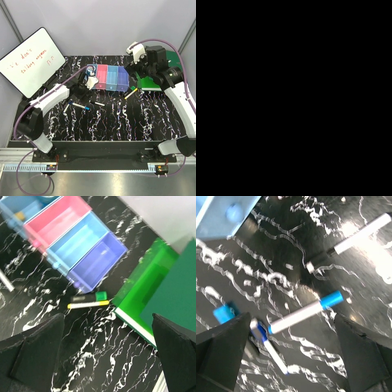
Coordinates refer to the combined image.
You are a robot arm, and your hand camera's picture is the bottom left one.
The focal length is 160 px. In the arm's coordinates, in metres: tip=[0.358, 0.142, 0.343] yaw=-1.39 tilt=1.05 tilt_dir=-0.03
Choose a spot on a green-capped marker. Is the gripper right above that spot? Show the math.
Green-capped marker: pixel (88, 297)
Spot straight below the gripper: (68, 318)
Error right in the image ≈ 0.054 m
Error up in the image ≈ 0.064 m
Image right, in the arm's axes = (cos(yaw), sin(yaw)) = (cos(-1.39), sin(-1.39)) = (0.180, -0.984)
Image up, in the arm's axes = (-sin(yaw), cos(yaw)) = (0.984, 0.180)
Move = error right × image right + error up × image up = 0.054 × (0.180, -0.984) + 0.064 × (0.984, 0.180) = (0.073, -0.042) m
New position = tip + move = (0.358, 0.142) + (0.073, -0.042) = (0.431, 0.100) m
Length of the move = √(0.073² + (-0.042)²) = 0.084 m
Lined up (within 0.02 m)? 0.084 ≥ 0.02, so no
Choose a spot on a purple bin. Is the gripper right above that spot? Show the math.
Purple bin: pixel (99, 259)
Spot straight below the gripper: (68, 318)
Error right in the image ≈ 0.087 m
Error up in the image ≈ 0.184 m
Image right, in the arm's axes = (cos(yaw), sin(yaw)) = (cos(-1.39), sin(-1.39)) = (0.180, -0.984)
Image up, in the arm's axes = (-sin(yaw), cos(yaw)) = (0.984, 0.180)
Move = error right × image right + error up × image up = 0.087 × (0.180, -0.984) + 0.184 × (0.984, 0.180) = (0.197, -0.052) m
New position = tip + move = (0.358, 0.142) + (0.197, -0.052) = (0.555, 0.090) m
Length of the move = √(0.197² + (-0.052)²) = 0.204 m
Lined up (within 0.02 m)? 0.204 ≥ 0.02, so no
